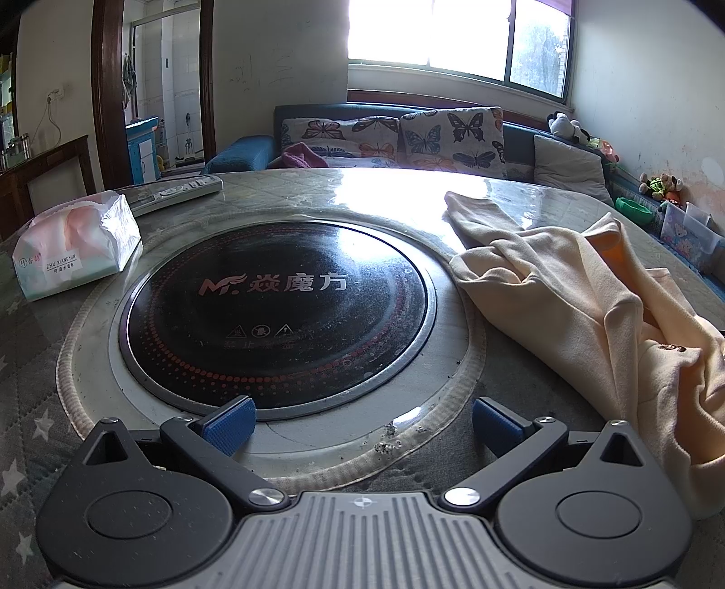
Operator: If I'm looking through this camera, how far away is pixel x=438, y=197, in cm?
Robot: 41.5
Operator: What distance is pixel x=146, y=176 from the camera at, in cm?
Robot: 260.3
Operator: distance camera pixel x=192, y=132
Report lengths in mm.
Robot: 3418
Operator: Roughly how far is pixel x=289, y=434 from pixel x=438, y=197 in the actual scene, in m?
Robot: 0.366
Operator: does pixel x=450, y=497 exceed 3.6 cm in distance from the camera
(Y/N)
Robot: Y
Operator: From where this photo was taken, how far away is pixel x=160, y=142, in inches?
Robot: 122.7
